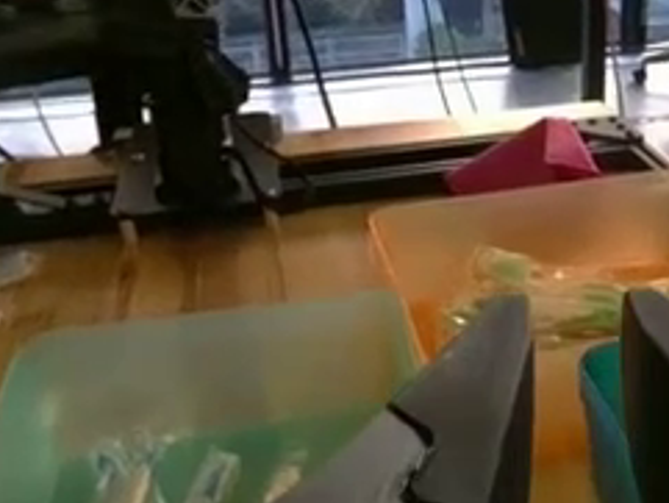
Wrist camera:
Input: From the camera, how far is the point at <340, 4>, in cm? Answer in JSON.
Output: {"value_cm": 356.0}
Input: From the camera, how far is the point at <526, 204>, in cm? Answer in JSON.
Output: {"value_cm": 57.8}
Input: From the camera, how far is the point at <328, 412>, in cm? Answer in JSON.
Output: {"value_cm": 49.4}
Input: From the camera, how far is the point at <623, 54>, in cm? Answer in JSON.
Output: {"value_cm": 351.8}
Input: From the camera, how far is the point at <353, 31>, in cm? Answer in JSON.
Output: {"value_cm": 359.9}
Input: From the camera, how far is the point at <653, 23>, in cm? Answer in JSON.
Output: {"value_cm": 350.7}
